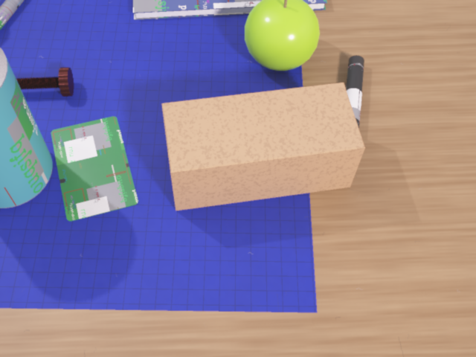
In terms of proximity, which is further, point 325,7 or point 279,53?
point 325,7

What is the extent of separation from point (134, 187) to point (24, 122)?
98mm

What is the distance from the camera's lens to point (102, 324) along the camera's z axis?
40.4 centimetres

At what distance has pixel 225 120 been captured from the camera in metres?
0.422

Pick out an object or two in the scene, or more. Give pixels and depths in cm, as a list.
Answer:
- box (261, 145): 41.2 cm
- bolt (51, 82): 48.9 cm

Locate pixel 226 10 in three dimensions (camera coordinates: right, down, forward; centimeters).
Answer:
(-1.1, -15.6, 55.1)

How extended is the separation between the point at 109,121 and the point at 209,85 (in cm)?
9.0

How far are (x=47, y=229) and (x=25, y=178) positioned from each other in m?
0.041

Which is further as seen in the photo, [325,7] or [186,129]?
[325,7]

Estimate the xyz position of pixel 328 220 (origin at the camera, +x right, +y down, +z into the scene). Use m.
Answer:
(0.068, 0.032, 0.448)

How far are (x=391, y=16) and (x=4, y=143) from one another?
1.205 ft

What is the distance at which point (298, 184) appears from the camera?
0.444m

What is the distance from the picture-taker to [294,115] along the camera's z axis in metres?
0.426

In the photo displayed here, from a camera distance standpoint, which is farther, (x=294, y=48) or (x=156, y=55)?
(x=156, y=55)

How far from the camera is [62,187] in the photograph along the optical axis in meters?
0.455

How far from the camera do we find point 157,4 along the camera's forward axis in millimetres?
545

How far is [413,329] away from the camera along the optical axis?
1.337ft

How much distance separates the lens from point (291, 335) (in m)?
0.403
